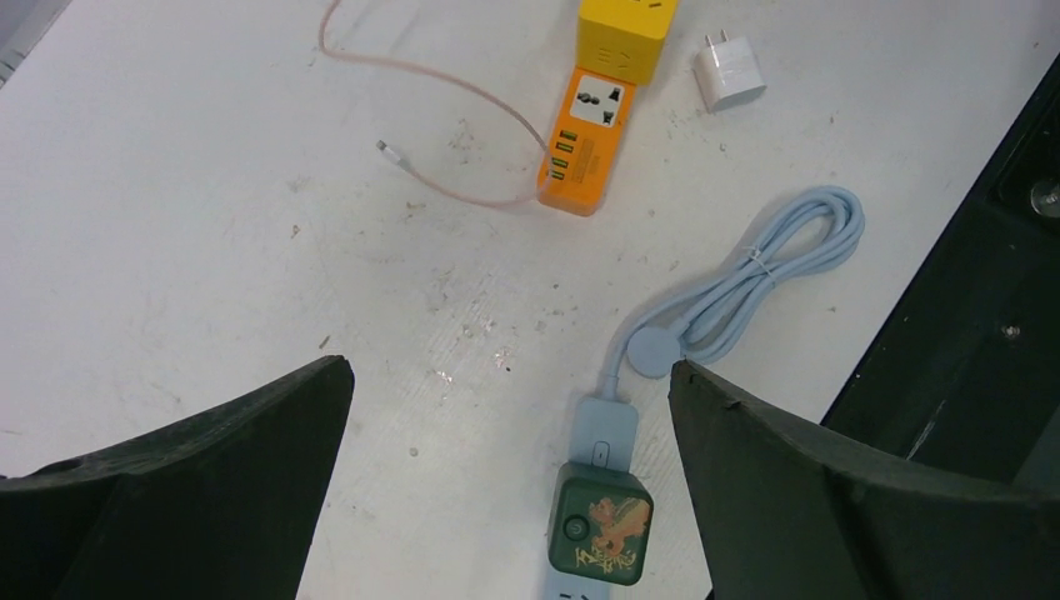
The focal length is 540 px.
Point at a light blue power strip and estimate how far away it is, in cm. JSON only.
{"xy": [605, 419], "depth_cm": 38.2}
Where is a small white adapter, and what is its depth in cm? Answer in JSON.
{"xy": [726, 71], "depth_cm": 40.3}
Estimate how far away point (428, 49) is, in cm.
44.1
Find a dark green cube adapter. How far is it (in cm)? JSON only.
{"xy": [601, 505], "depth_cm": 32.1}
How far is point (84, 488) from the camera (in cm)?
6.1
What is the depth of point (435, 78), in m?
0.439
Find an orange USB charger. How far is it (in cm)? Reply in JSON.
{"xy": [594, 111], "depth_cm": 40.0}
